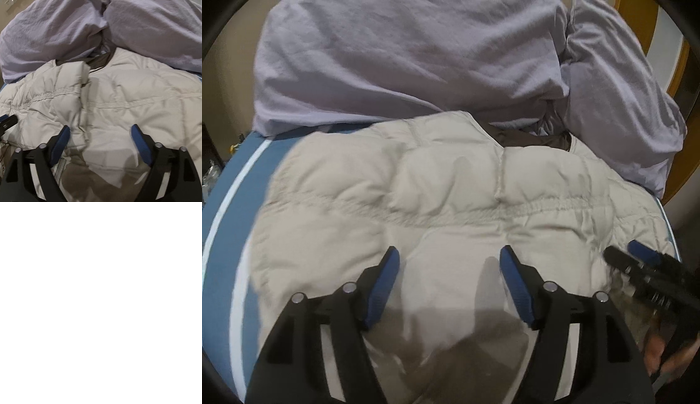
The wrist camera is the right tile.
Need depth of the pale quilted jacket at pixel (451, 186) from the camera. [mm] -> 156 millimetres
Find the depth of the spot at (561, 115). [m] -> 0.289 metres
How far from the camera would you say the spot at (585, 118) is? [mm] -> 262 millimetres
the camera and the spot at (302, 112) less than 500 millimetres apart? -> yes
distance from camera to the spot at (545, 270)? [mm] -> 119 millimetres
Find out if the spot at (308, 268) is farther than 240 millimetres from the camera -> no
